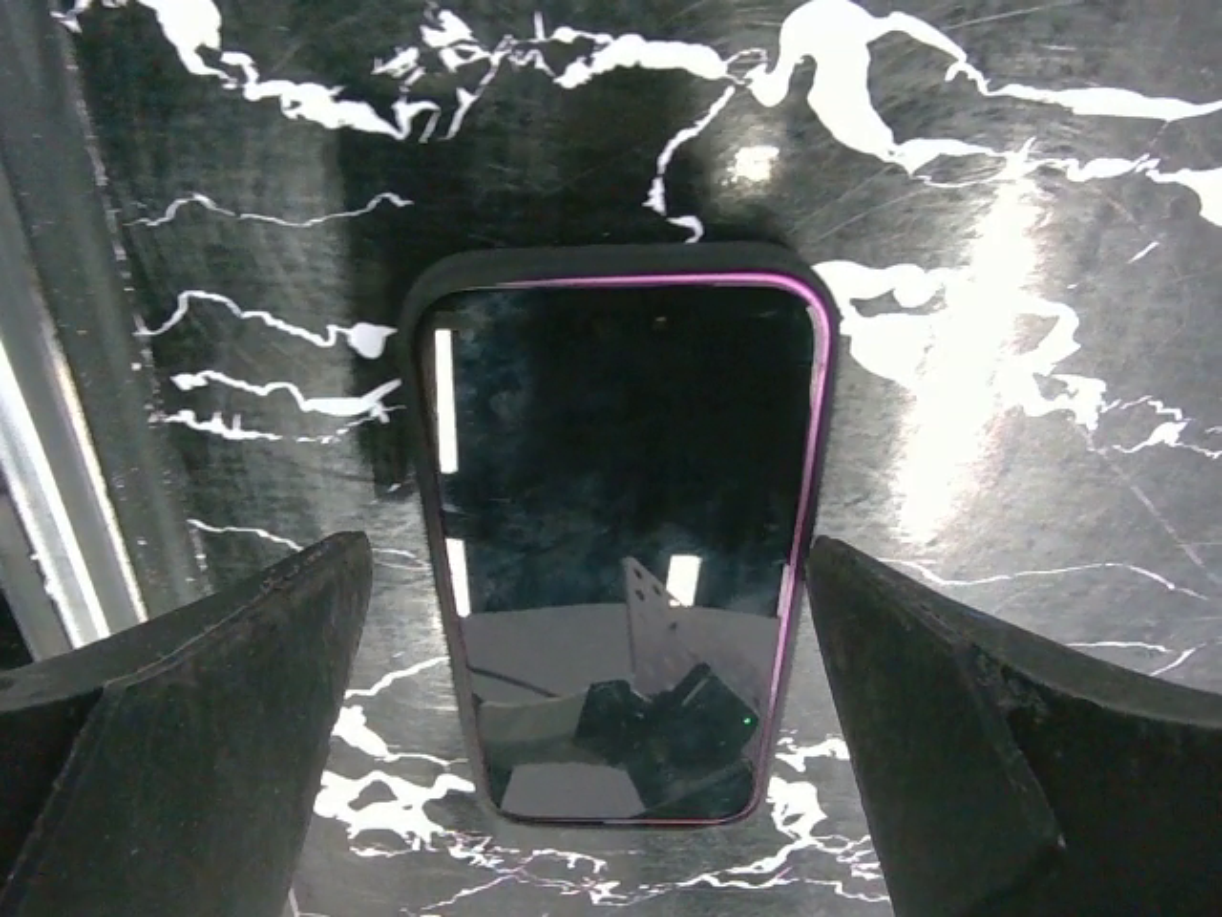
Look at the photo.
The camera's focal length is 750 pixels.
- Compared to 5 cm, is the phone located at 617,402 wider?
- Yes.
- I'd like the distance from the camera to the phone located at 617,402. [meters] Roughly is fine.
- ~0.14 m.
